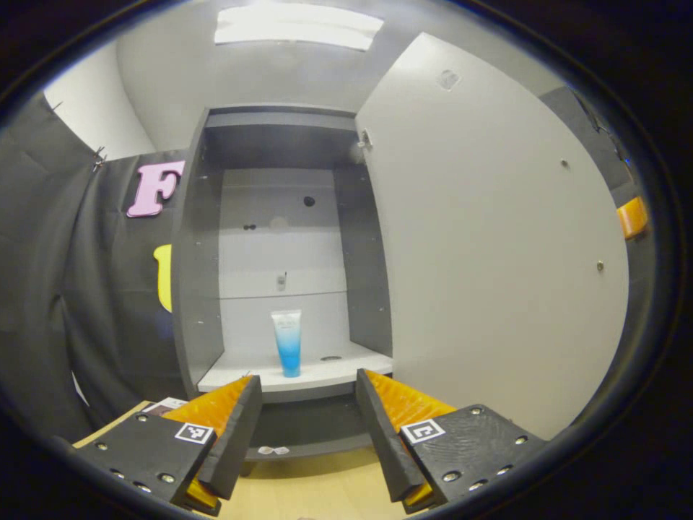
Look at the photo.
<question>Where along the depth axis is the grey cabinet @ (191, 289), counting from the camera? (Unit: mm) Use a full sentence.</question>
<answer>Seen from the camera, the grey cabinet @ (191, 289) lies at a depth of 331 millimetres.</answer>
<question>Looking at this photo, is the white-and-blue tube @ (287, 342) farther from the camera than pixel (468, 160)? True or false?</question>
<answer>True.</answer>
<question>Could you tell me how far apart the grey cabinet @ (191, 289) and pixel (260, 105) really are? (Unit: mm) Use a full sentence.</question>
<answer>A straight line from the grey cabinet @ (191, 289) to pixel (260, 105) would be 489 millimetres long.</answer>
